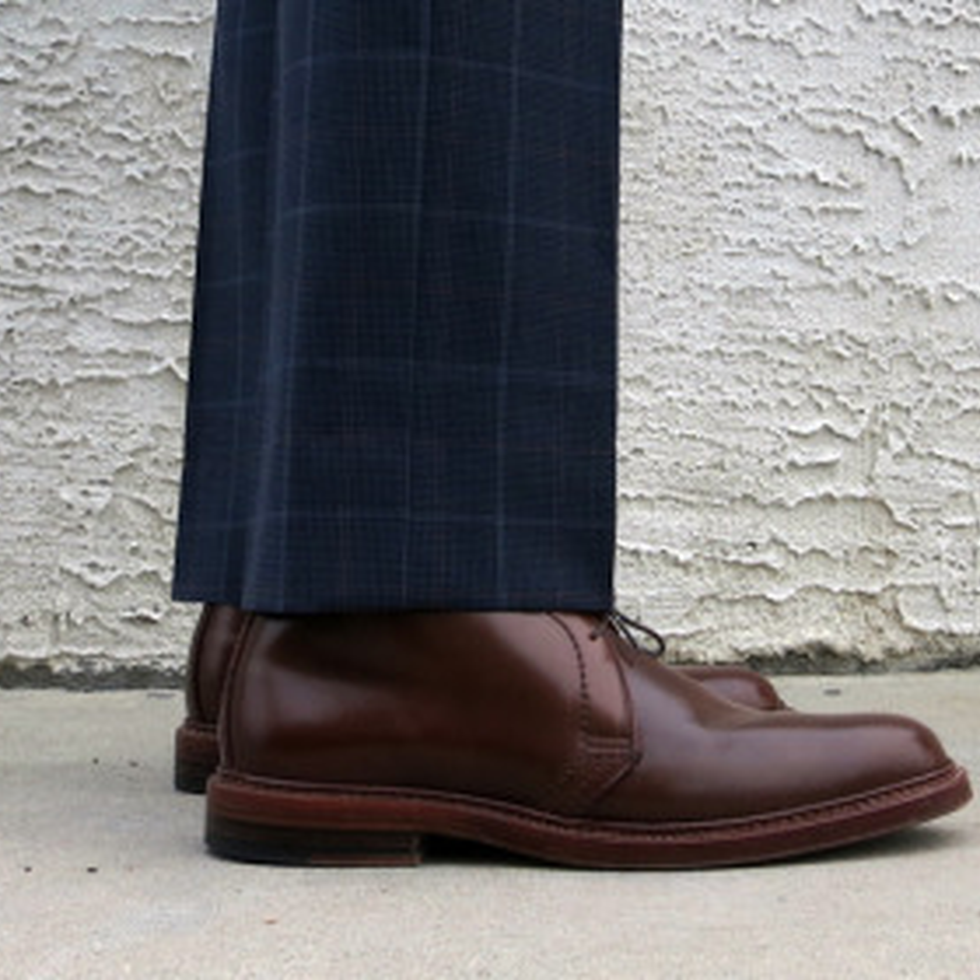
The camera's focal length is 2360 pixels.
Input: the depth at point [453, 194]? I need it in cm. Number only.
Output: 94.6
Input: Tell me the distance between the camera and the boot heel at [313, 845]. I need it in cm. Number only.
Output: 93.3
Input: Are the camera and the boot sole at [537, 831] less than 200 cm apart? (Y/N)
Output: Y.
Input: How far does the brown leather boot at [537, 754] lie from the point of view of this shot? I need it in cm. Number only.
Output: 93.2
